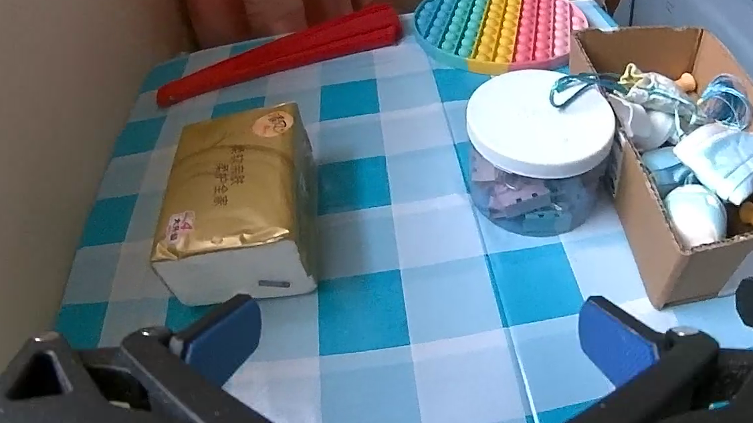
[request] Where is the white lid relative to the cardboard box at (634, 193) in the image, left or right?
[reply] left
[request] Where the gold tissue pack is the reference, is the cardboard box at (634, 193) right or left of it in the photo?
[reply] right
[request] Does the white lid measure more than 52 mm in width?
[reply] yes
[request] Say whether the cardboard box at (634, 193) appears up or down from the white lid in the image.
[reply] down
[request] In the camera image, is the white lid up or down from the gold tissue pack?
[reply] up
